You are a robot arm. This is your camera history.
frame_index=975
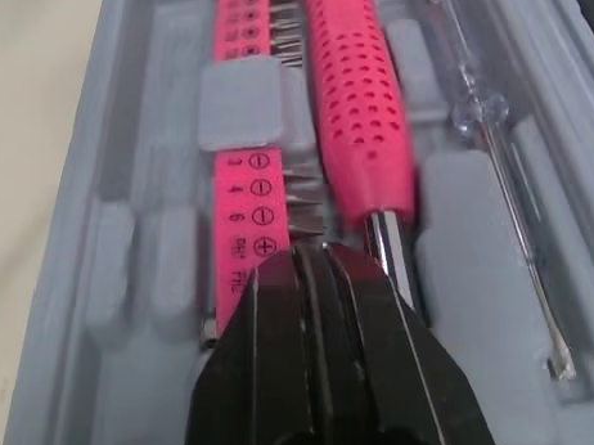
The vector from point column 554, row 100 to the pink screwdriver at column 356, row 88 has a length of 0.045 metres.
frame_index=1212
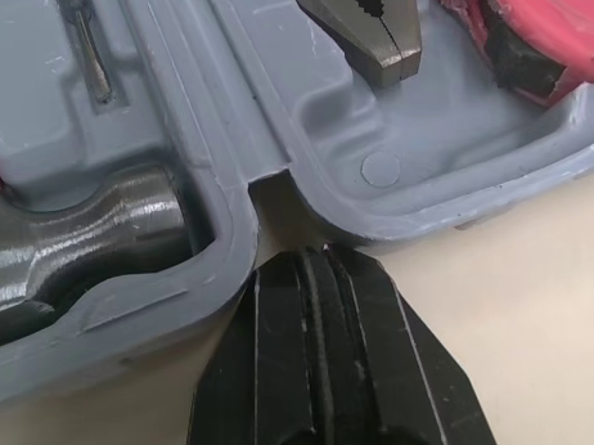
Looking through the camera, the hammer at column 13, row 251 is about 0.079 metres away.
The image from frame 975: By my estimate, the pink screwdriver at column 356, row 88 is 0.121 metres from the camera.
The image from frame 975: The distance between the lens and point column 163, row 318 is 0.103 metres.
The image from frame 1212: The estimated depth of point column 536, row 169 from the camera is 0.086 metres.
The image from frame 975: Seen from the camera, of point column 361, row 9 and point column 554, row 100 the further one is point column 361, row 9.
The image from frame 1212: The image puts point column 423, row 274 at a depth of 0.099 metres.
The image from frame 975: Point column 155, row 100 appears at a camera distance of 0.150 metres.
